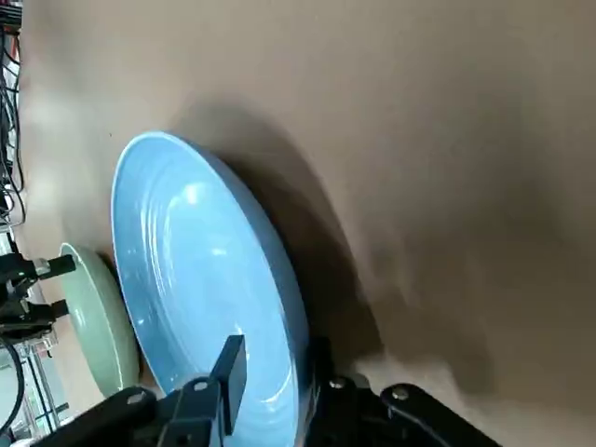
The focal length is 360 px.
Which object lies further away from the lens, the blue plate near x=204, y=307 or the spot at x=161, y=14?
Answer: The blue plate near x=204, y=307
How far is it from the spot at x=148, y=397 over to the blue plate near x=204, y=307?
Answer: About 0.132 m
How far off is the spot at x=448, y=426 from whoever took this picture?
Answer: About 0.088 m
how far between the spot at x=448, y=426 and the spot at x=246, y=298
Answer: About 0.128 m
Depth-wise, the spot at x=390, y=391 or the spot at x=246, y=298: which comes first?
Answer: The spot at x=390, y=391
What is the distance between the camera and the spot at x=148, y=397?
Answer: About 0.104 m
